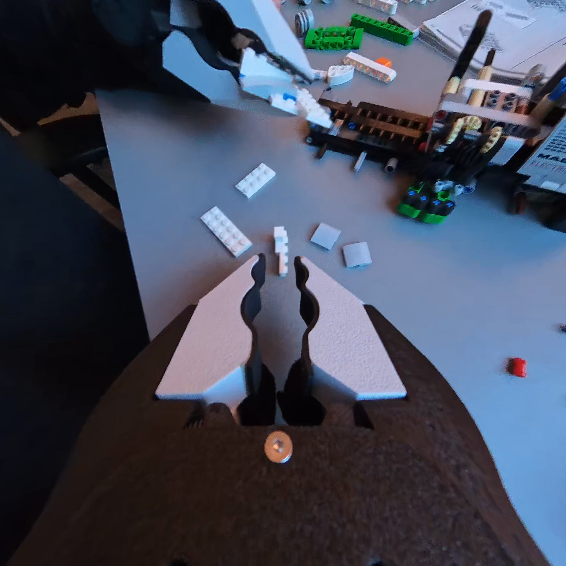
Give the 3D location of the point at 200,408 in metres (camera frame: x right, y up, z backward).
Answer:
(-0.022, -0.033, -0.062)

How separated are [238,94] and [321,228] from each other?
4.15 inches

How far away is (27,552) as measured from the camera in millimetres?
40

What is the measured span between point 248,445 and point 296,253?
0.14m

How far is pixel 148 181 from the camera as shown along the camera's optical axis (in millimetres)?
217

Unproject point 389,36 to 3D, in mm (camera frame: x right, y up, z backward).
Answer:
(107, 249, -239)

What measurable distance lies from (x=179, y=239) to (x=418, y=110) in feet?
0.77

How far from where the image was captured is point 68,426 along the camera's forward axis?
165 mm

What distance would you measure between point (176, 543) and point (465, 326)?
171 millimetres

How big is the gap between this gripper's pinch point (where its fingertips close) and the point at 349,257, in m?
0.05

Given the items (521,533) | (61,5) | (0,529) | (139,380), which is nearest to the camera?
(521,533)

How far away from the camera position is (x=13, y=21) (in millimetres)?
227

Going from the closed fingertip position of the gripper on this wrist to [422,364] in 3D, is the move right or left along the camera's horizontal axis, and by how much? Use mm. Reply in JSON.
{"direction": "right", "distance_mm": 43}

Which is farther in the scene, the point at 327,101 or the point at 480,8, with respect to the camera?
the point at 480,8

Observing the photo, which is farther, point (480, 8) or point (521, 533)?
point (480, 8)

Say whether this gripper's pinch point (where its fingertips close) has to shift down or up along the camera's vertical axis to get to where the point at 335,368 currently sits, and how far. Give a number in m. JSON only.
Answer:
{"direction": "down", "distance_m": 0.040}

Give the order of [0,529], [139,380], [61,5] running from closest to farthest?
1. [139,380]
2. [0,529]
3. [61,5]

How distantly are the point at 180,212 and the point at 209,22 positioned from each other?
0.14 meters

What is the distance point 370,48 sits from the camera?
0.796ft

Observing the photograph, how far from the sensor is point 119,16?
157 mm

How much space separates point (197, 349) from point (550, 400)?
18.7 cm

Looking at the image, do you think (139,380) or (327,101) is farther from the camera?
(327,101)

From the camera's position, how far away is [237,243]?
0.595 ft

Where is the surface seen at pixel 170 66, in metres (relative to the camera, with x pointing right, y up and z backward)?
(-0.079, 0.151, -0.166)

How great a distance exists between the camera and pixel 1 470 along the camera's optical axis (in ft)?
0.44

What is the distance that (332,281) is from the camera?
0.11 m

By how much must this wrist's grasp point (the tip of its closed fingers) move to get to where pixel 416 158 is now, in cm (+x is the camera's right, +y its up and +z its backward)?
(10.2, 8.0, -2.9)
